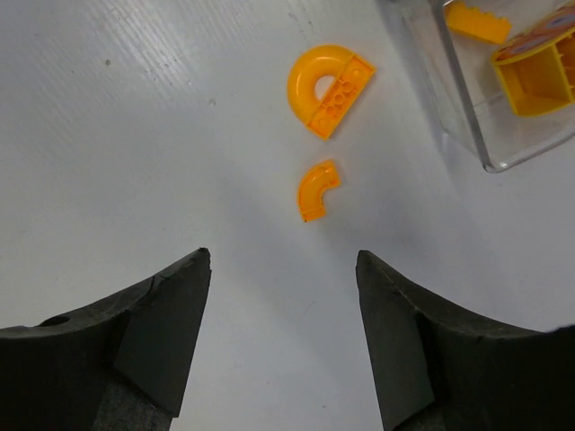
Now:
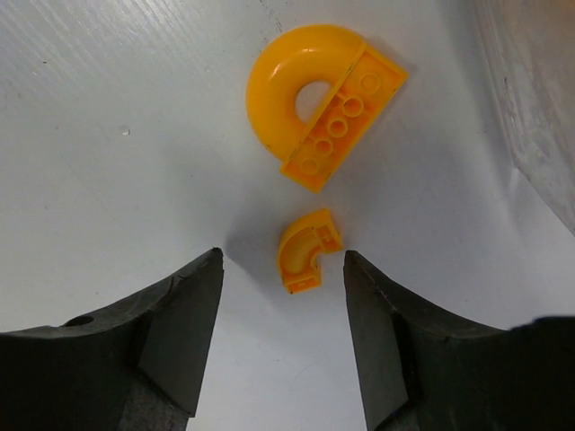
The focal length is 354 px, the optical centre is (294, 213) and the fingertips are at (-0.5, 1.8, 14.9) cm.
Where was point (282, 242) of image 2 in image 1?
[302, 181]
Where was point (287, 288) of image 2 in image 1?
[302, 216]
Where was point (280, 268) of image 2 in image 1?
[299, 200]
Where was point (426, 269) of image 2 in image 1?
[396, 208]
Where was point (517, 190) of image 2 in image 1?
[448, 148]
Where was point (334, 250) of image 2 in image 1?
[337, 187]
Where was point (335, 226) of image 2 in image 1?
[336, 173]
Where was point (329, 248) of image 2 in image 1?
[333, 185]
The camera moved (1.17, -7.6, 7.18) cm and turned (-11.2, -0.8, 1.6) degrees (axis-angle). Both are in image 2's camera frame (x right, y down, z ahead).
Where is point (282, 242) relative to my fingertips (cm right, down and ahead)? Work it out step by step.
Match in image 1: (302, 181)
Lens distortion: small
With the camera's turn undone = (302, 181) rotated by (11.2, 0.8, -1.6) degrees = (305, 109)
Parallax in y = 109 − 242 = -133 px
Pixels from centre = 109 − 213 = -104 px
Depth = (focal length × move down − pixels from centre × move ahead) ÷ parallax = (354 × (-7.6) − (-104) × 7.18) ÷ (-133) = (-2690.4 − (-746.72)) ÷ (-133) = -1943.68 ÷ (-133) = 14.6 cm
Right of the camera = (x − centre x) × depth ÷ focal length = (282 − 294) × 14.6 ÷ 354 = -0.5 cm
Down from the camera = (y − centre y) × depth ÷ focal length = (242 − 213) × 14.6 ÷ 354 = 1.2 cm
From the fingertips = (right, down, depth) − fingertips = (-0.5, 1.2, 14.6) − (-0.5, 1.8, 14.9) = (0.0, -0.6, -0.3) cm
If I closed now, would that point be between the fingertips? yes
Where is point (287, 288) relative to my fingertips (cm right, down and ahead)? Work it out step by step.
Match in image 1: (302, 216)
Lens distortion: small
With the camera's turn undone = (302, 216) rotated by (11.2, 0.8, -1.6) degrees = (306, 146)
Parallax in y = 146 − 288 = -142 px
Pixels from centre = 146 − 213 = -67 px
Depth = (focal length × move down − pixels from centre × move ahead) ÷ parallax = (354 × (-7.6) − (-67) × 7.18) ÷ (-142) = (-2690.4 − (-481.06)) ÷ (-142) = -2209.34 ÷ (-142) = 15.6 cm
Right of the camera = (x − centre x) × depth ÷ focal length = (287 − 294) × 15.6 ÷ 354 = -0.3 cm
Down from the camera = (y − centre y) × depth ÷ focal length = (288 − 213) × 15.6 ÷ 354 = 3.3 cm
From the fingertips = (right, down, depth) − fingertips = (-0.3, 3.3, 15.6) − (-0.5, 1.8, 14.9) = (0.2, 1.5, 0.7) cm
If I closed now, would that point be between the fingertips? maybe
